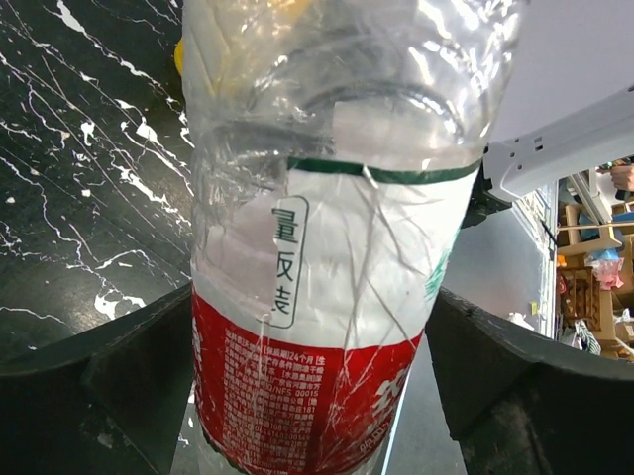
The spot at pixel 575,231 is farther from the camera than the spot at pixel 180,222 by 2892 millimetres.
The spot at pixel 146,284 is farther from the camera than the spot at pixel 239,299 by 250 millimetres.
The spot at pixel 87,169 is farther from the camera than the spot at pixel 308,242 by 245 millimetres.
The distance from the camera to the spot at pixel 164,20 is 387 millimetres.
